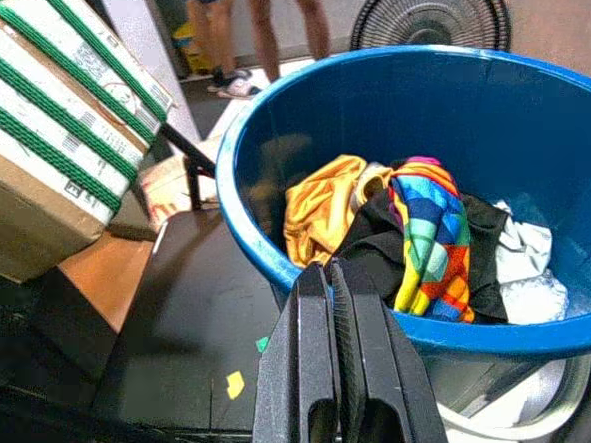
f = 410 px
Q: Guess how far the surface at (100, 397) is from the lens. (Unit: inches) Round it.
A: Approximately 21 inches
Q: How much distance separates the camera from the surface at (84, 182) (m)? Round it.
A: Approximately 0.38 metres
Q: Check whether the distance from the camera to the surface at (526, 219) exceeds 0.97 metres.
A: No
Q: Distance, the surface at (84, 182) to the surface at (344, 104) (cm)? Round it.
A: Approximately 27 centimetres
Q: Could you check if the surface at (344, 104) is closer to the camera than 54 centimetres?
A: Yes
